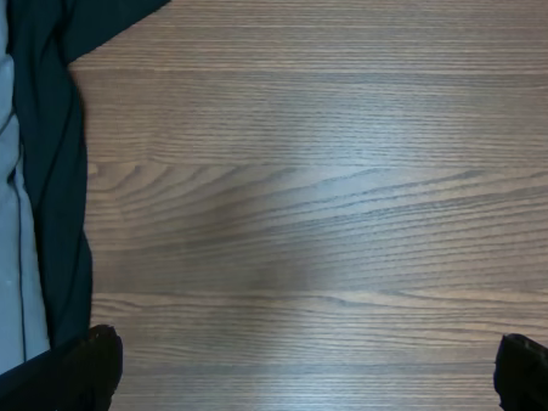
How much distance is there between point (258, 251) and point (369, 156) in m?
0.142

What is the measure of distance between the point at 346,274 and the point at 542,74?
0.280 meters

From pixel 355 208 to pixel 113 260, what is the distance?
9.31 inches

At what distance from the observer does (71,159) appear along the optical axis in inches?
14.82

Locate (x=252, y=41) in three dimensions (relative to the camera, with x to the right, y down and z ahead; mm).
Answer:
(-20, -157, 383)

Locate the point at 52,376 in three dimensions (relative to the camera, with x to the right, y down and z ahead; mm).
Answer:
(-40, 31, 75)

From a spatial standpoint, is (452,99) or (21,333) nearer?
(21,333)

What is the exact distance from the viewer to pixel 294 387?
0.383m

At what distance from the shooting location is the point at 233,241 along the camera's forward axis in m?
0.385

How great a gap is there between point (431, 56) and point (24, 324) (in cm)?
43.9

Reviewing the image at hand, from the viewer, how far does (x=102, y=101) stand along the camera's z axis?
390 millimetres

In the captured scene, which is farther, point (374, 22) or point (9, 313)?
point (374, 22)

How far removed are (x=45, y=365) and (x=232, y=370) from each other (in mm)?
338

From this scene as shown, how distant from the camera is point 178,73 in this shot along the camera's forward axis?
386 millimetres

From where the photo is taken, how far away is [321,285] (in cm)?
38.2

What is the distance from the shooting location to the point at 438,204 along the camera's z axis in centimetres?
37.6

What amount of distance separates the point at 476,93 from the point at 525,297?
0.692 ft

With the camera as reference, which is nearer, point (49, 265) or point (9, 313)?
point (9, 313)

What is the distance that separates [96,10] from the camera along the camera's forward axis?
0.380m

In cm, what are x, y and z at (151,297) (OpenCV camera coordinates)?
(-11.6, 8.8, 38.9)

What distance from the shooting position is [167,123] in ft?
1.270
